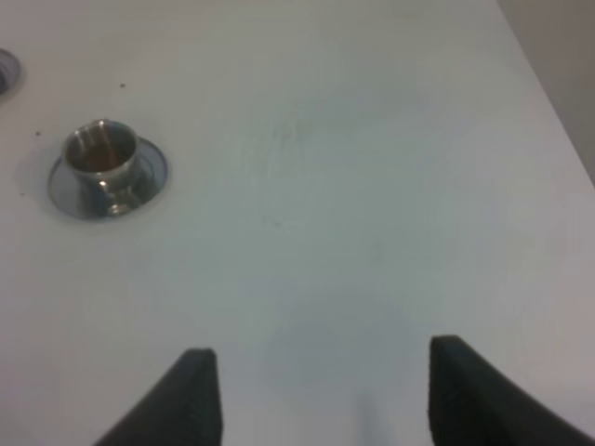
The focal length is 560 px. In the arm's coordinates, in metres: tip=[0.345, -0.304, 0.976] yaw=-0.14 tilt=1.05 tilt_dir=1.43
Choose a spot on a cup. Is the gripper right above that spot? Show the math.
Cup: pixel (99, 158)
Where the gripper would land: below the picture
Gap right in the picture ~ -0.157 m
Gap up in the picture ~ 0.268 m
Picture right, in the arm's axes = (cos(yaw), sin(yaw)) = (cos(-0.14), sin(-0.14)) = (0.990, -0.140)
Picture up, in the arm's axes = (-sin(yaw), cos(yaw)) = (0.140, 0.990)
Move = gap right * picture right + gap up * picture up = -0.157 * (0.990, -0.140) + 0.268 * (0.140, 0.990) = (-0.118, 0.287) m
Goal = tip + move = (0.345, -0.304) + (-0.118, 0.287) = (0.227, -0.017) m
Distance to move = sqrt((-0.118)**2 + 0.287**2) = 0.310 m
Lined up (within 0.02 m)? 0.310 >= 0.02, so no
